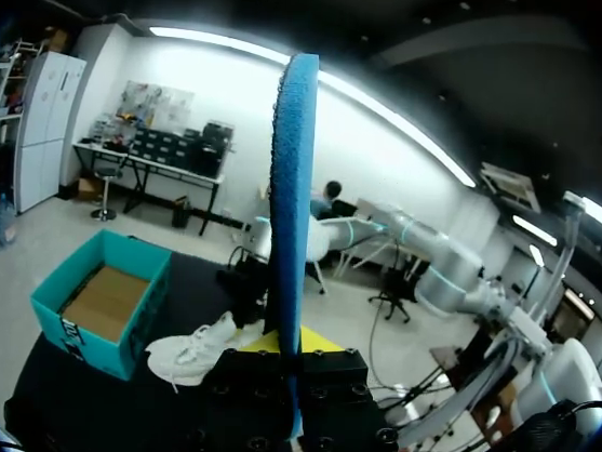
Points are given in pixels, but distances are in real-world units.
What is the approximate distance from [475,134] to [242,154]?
4.098m

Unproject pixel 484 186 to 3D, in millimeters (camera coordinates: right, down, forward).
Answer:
(3772, -886, 3521)

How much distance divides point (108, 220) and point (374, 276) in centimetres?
421.1

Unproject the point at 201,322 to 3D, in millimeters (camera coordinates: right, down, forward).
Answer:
(-318, 306, 633)

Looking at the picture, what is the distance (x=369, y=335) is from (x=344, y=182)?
87.17 inches

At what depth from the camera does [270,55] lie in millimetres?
2225

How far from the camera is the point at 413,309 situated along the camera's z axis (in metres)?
3.226

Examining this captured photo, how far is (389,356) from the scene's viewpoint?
1.958m

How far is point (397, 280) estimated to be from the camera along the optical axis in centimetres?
337.3

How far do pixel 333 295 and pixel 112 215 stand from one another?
9.705ft

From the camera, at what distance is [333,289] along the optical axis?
2864 millimetres

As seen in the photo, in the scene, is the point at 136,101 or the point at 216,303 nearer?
the point at 216,303

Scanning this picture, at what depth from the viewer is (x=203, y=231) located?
9.423ft

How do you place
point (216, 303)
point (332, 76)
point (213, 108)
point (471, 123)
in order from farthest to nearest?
point (471, 123) > point (213, 108) > point (332, 76) > point (216, 303)

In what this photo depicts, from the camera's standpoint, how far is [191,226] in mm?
2855

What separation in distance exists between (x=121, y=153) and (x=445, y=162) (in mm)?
4986

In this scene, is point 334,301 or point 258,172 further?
point 258,172

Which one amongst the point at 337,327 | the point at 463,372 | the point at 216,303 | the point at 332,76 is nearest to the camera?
the point at 216,303

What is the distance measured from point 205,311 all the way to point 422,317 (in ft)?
11.531

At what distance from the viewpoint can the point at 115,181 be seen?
104.40 inches

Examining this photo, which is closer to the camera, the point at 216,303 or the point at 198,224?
the point at 216,303

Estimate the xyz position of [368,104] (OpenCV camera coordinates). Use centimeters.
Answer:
(94.4, -171.9, 279.2)

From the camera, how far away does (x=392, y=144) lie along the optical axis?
3.332 meters
